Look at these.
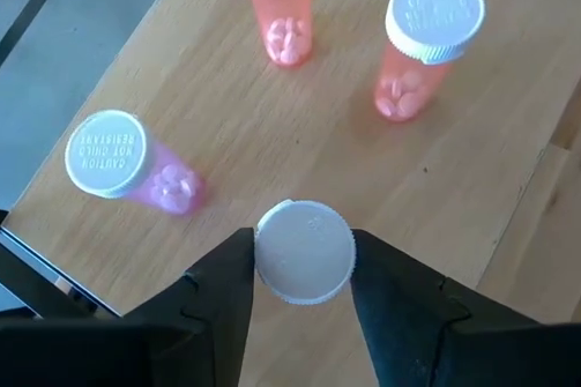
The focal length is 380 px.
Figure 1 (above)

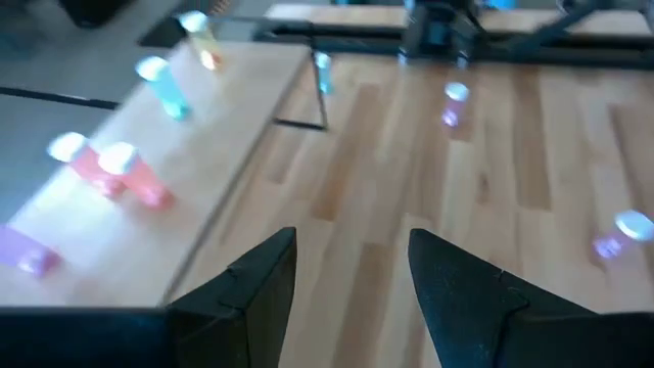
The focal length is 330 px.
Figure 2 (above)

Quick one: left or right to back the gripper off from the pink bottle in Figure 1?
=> Left.
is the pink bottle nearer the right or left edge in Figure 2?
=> Left.
